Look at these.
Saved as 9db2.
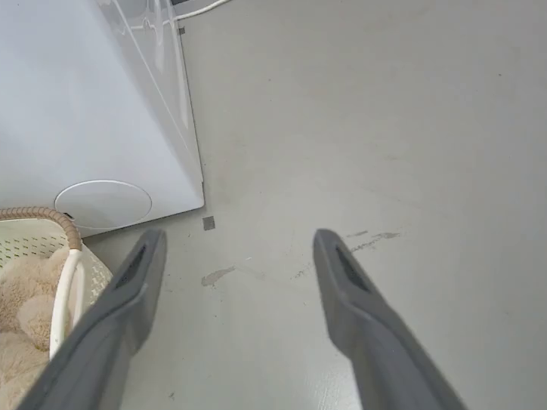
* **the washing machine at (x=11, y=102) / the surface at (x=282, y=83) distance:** 17.2 in
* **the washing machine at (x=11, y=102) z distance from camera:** 11.0 in
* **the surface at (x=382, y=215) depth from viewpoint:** 19.4 in
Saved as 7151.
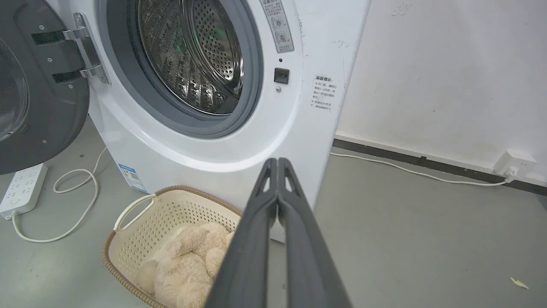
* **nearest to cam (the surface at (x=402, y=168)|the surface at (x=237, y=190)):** the surface at (x=237, y=190)
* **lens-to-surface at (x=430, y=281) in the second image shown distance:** 21.0 in
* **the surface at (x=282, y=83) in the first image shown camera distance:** 24.9 in
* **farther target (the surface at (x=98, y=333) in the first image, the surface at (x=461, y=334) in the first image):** the surface at (x=461, y=334) in the first image
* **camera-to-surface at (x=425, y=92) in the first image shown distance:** 22.9 in
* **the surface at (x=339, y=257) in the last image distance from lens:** 22.8 in
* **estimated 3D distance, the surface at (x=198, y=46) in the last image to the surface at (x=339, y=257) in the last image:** 25.2 in
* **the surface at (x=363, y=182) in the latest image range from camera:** 31.7 in
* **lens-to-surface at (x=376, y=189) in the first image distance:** 20.1 in
